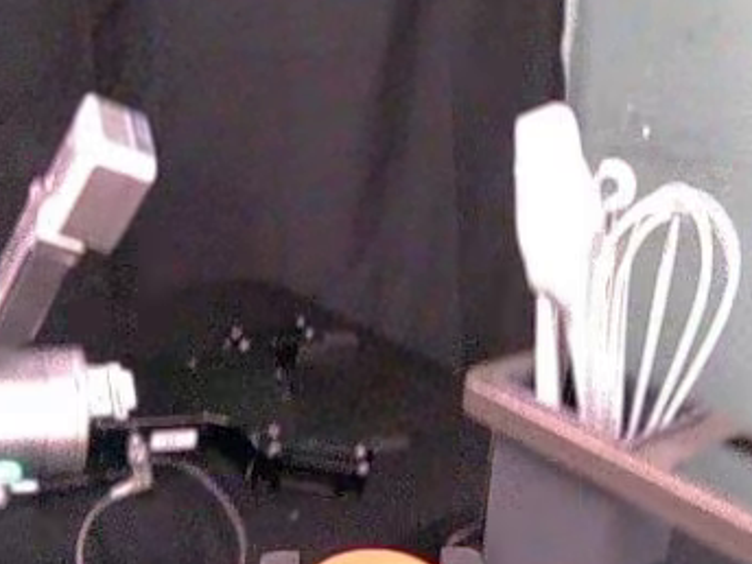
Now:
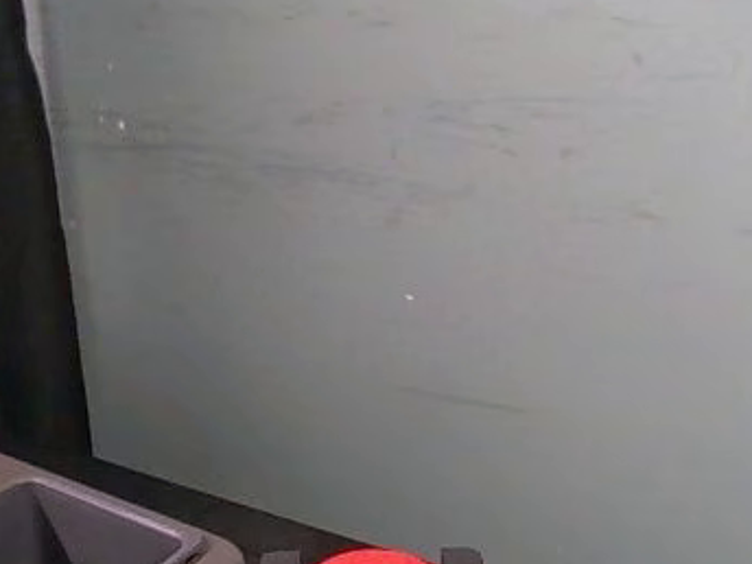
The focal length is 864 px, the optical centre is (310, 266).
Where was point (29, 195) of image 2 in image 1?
hidden
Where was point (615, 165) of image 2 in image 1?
out of view
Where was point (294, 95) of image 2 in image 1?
out of view
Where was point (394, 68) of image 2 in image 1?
out of view
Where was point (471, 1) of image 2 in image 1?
out of view
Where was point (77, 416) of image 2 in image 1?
hidden
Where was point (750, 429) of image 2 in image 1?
out of view
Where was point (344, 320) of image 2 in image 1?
out of view
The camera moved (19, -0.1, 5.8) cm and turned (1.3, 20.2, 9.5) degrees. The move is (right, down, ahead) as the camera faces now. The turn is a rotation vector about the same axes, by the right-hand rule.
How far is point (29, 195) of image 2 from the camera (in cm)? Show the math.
Same point in image 1: hidden, so can't triangulate
Estimated depth ≈ 92.5 cm
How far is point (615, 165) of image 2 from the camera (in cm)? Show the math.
Same point in image 1: out of view, so can't triangulate
Estimated depth ≈ 66.3 cm
